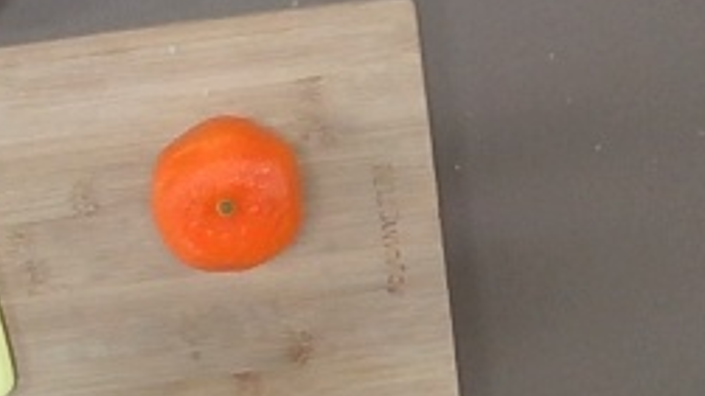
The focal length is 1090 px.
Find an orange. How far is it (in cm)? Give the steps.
Location: (228, 206)
Opposite edges: (227, 116), (227, 268)
Apparent size = 268 - 116 = 152 px
Physical size: about 7.1 cm
Distance = focal length * physical size / apparent size = 1090 * 7.1 / 152 = 50.9 cm
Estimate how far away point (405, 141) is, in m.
0.551
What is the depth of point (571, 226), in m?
0.571
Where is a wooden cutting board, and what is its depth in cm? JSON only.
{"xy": [167, 372], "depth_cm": 56.4}
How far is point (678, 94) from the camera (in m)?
0.564
